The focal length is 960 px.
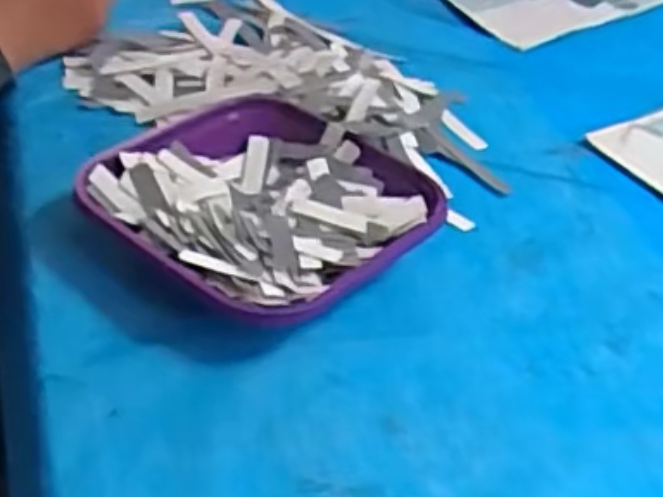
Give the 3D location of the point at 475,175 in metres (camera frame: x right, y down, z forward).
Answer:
(0.105, -0.053, 0.713)

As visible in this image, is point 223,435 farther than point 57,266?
No

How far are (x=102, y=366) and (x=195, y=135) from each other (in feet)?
0.66

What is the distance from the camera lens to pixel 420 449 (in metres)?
0.49

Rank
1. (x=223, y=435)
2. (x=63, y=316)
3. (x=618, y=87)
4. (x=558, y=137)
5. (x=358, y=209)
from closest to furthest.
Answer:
(x=223, y=435), (x=63, y=316), (x=358, y=209), (x=558, y=137), (x=618, y=87)

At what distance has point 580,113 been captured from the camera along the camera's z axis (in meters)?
0.80

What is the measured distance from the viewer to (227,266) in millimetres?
542

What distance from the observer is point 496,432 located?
51.4 centimetres

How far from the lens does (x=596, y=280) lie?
63.5 centimetres

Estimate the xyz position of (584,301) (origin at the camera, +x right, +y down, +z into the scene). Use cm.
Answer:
(16.1, 3.4, 61.6)

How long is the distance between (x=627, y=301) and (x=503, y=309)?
0.280 feet

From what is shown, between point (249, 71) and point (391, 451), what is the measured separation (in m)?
0.35

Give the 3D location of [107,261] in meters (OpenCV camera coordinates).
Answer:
(-0.130, 0.008, 0.557)

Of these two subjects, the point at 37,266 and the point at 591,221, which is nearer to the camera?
the point at 37,266

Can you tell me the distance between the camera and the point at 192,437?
0.49 metres

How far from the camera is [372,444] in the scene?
49.7 cm

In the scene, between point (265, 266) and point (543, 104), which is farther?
point (543, 104)

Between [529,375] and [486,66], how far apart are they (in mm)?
388

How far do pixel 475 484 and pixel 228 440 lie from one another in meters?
0.13

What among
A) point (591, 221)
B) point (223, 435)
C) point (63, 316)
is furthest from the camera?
point (591, 221)

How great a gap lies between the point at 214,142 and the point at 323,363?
0.630ft

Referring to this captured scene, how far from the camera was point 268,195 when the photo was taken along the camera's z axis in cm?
61.8

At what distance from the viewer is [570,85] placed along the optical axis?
85.3 centimetres
